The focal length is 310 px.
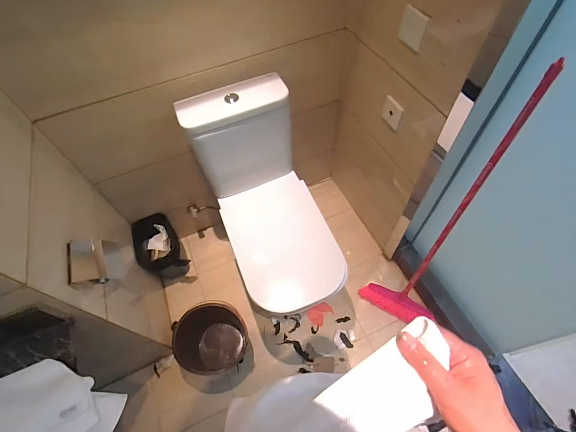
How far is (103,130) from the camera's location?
1085mm

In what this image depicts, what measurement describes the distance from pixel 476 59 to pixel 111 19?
103.9cm

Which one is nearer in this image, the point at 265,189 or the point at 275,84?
the point at 275,84

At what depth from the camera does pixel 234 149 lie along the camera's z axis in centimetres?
107.4

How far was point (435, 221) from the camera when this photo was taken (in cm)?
118.0

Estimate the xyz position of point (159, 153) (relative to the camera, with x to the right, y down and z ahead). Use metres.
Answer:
(-0.534, -0.261, 1.268)

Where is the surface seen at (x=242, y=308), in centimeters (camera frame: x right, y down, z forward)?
(-20.7, 42.2, 140.3)

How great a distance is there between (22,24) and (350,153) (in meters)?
1.156

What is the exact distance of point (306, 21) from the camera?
44.71 inches

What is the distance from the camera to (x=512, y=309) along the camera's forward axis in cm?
102.9

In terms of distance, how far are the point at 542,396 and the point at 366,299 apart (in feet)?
2.201

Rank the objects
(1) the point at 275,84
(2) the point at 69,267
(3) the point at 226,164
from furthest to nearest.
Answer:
1. (3) the point at 226,164
2. (1) the point at 275,84
3. (2) the point at 69,267

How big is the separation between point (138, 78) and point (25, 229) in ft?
2.182

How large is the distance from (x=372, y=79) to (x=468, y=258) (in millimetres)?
730

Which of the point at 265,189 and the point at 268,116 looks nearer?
the point at 268,116

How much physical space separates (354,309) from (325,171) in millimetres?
731

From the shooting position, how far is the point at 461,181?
970 mm

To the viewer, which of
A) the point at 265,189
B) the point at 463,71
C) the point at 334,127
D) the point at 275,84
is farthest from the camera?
the point at 334,127

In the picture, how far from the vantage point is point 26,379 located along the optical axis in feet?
1.965

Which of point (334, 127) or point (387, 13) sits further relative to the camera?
point (334, 127)

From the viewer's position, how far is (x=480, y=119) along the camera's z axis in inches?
31.35

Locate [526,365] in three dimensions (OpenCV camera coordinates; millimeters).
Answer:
(881, 555, 1133)

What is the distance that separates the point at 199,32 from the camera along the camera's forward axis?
3.655 feet
